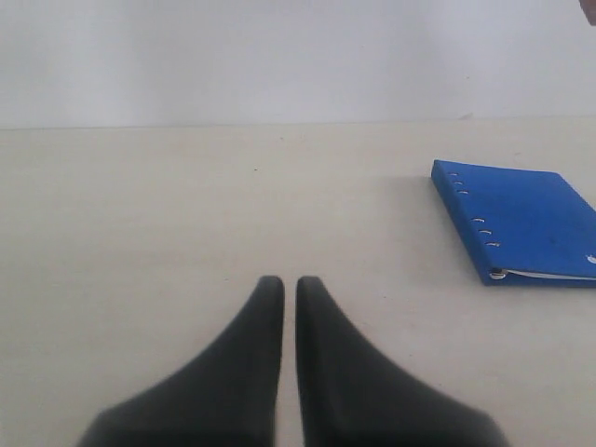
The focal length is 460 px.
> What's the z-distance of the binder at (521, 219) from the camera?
approx. 46.0 centimeters
